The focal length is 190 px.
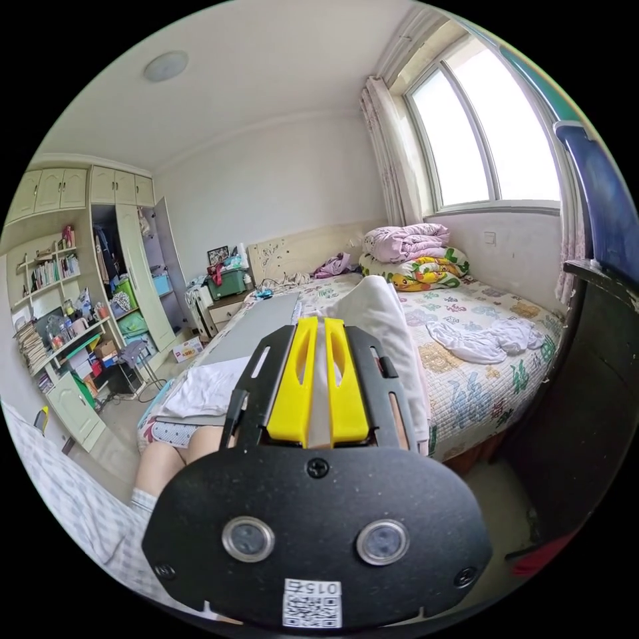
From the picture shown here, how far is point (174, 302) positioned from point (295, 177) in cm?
267.8

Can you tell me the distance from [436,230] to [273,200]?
208.3 cm

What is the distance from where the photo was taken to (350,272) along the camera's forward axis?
7.461ft

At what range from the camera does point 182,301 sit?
2.548 metres

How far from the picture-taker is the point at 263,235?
237.5cm

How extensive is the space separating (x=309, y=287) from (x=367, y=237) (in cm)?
78.7

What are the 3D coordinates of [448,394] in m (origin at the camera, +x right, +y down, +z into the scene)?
(0.374, 0.203, 0.456)

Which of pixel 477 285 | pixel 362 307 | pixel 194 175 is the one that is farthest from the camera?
pixel 194 175

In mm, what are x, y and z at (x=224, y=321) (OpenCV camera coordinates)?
(-1209, -39, 2178)

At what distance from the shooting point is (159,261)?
224.8 centimetres

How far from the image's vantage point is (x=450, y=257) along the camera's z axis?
4.032ft

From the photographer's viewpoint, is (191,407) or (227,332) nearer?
(191,407)

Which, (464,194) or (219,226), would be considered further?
(219,226)

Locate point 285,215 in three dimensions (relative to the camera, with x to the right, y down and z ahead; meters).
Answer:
(-0.492, -1.482, 2.298)

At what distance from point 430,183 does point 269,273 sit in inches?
91.25

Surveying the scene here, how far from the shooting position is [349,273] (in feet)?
7.398

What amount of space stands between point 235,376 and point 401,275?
3.865 ft

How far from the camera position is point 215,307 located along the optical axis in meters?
2.134

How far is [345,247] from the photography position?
8.068ft

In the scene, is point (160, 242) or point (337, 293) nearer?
point (337, 293)

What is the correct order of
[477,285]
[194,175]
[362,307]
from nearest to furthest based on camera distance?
[362,307] < [477,285] < [194,175]

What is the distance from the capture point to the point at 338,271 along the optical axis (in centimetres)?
225.0

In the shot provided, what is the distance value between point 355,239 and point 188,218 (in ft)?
8.202
